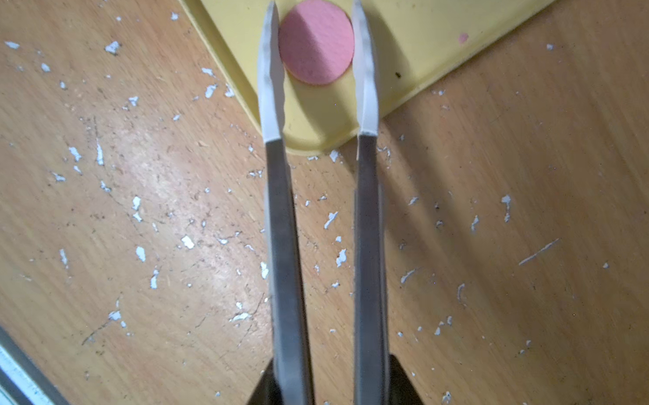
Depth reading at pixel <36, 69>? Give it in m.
0.165 m.
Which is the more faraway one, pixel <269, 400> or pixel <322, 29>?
Pixel <322, 29>.
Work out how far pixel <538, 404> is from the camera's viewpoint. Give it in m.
0.207 m.
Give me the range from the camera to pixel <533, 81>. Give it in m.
0.182 m.
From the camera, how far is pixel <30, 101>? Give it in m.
0.167 m.
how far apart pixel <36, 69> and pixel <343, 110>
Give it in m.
0.174 m.
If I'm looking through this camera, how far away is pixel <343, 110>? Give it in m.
0.175 m.
